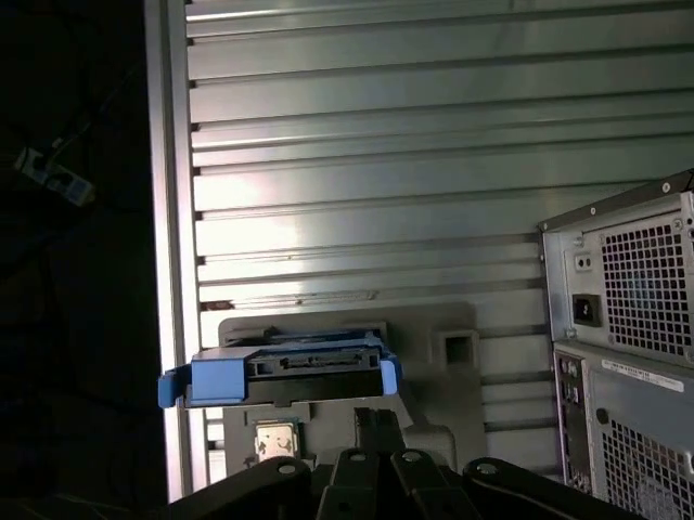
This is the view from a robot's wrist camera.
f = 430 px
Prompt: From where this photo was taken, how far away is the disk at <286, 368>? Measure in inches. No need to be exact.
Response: 8 in or so.

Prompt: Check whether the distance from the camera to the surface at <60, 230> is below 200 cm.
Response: Yes.

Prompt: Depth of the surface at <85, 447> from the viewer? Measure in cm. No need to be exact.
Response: 119 cm from the camera.

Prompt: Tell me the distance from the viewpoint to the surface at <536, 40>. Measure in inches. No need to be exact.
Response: About 15 in from the camera.

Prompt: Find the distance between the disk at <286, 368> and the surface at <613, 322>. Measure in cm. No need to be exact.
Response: It comes to 23 cm.

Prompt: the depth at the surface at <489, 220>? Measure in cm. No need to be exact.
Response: About 37 cm.

